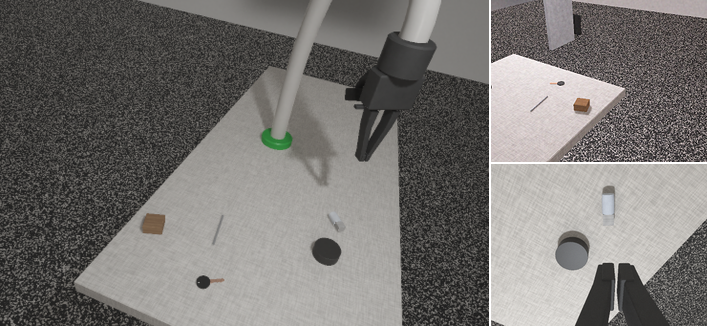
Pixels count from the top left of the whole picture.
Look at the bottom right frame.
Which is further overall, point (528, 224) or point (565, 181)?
point (528, 224)

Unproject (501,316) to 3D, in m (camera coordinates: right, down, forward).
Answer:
(-0.210, 0.154, 0.374)

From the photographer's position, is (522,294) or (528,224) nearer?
(528,224)

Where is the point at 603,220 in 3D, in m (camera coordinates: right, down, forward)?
(0.007, -0.036, 0.261)

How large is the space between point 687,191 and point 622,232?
0.370ft

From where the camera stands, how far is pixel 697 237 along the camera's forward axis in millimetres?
1216

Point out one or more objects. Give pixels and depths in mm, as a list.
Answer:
- cylinder (572, 253): 281 mm
- plug (608, 209): 251 mm

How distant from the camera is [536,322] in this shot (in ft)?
1.249

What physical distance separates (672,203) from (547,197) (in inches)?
7.45

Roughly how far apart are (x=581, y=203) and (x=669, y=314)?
1581mm

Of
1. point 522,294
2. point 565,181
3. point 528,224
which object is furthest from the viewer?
point 522,294

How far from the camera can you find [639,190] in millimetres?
256

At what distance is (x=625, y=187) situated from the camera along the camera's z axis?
10.00 inches

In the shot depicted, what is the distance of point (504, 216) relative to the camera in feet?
0.904

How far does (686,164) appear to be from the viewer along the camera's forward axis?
0.787 ft

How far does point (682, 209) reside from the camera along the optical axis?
0.267 meters

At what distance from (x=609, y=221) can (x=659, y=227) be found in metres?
0.084

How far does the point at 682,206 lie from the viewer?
0.265 m
